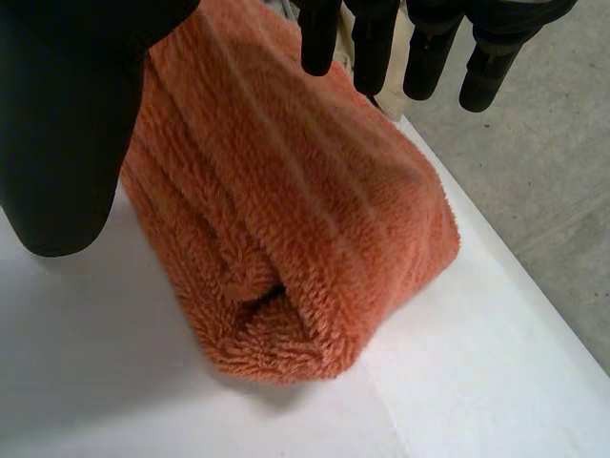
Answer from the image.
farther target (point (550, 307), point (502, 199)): Point (502, 199)
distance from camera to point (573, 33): 24 inches
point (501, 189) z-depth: 25 inches
